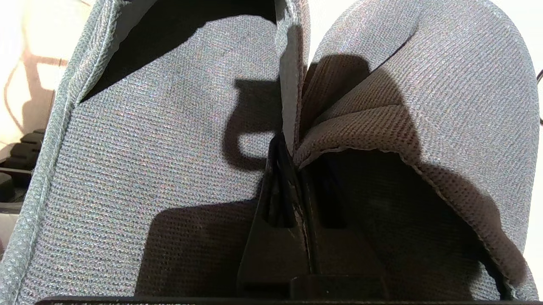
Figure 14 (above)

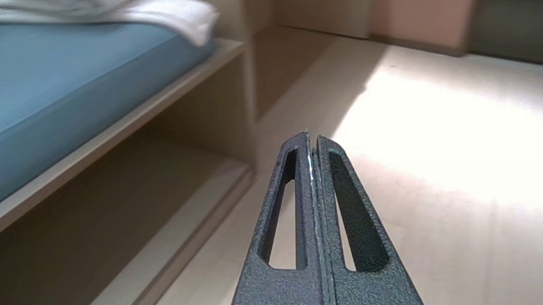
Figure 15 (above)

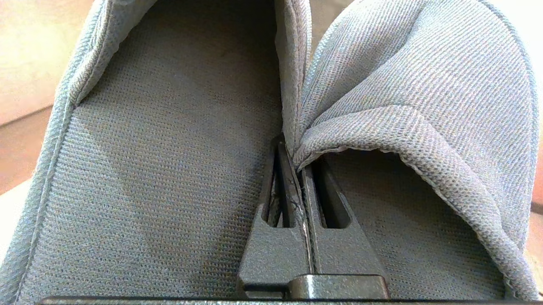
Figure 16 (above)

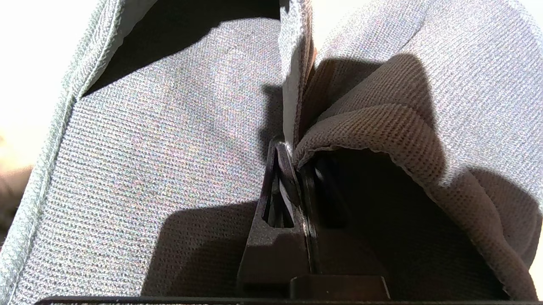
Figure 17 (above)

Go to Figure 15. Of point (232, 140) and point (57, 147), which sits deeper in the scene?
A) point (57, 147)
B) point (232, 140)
B
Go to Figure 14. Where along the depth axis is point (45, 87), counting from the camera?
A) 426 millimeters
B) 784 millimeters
A
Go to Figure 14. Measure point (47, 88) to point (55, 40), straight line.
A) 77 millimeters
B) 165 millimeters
A
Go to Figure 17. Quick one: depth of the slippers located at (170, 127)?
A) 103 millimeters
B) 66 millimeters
A
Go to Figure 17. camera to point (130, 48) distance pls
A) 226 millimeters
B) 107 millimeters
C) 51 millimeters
B
